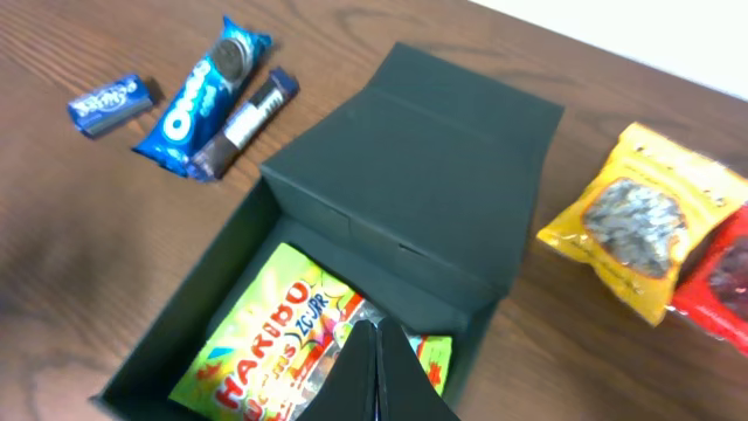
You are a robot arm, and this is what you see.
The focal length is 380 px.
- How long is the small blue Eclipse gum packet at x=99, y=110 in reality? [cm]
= 7.7
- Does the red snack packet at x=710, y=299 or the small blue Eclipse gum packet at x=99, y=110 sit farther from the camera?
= small blue Eclipse gum packet
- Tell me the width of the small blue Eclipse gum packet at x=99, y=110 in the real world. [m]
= 0.043
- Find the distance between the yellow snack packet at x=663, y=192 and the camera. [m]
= 0.327
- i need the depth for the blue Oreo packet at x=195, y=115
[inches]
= 14.3
